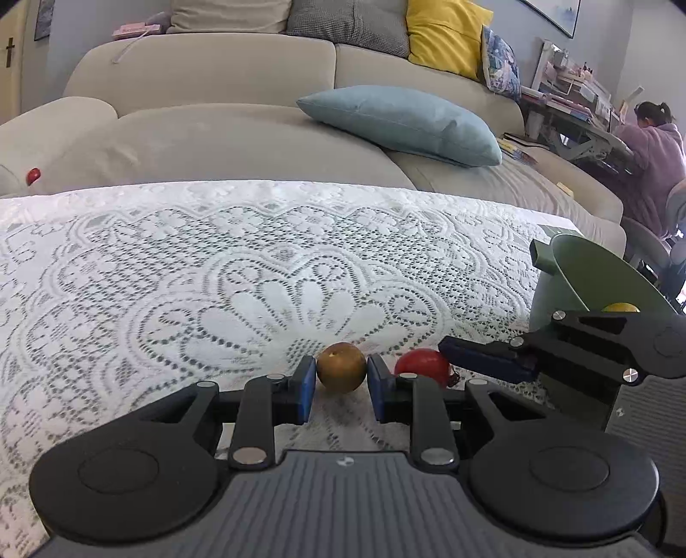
Find the distance between the point at [581, 153] and the camera. In cm, please. Roughly is fine. 116 cm
Does the point at [252, 35] sit beyond the 130 cm mark from the camera? No
The point at [214, 98]: more than 180 cm from the lens or not? No
camera to the point at [430, 199] distance pls
In cm, please. Roughly is fine. 45 cm
Checking: how far is the point at [466, 277] from my camera right now in cm? Roughly is fine. 30 cm
So how far away from us is the point at [533, 227] in this picture in cm? Roughly is fine. 47 cm
the depth at the point at [581, 205] in cm? Roughly is fine. 85 cm
